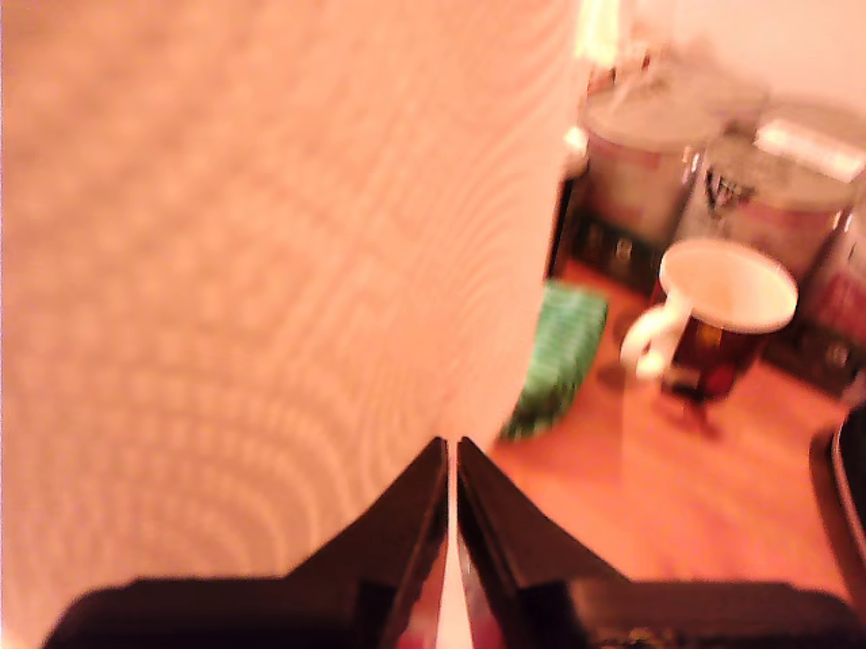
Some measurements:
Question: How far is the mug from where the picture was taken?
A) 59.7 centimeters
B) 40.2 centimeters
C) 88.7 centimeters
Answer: B

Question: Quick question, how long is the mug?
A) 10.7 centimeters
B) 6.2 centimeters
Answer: A

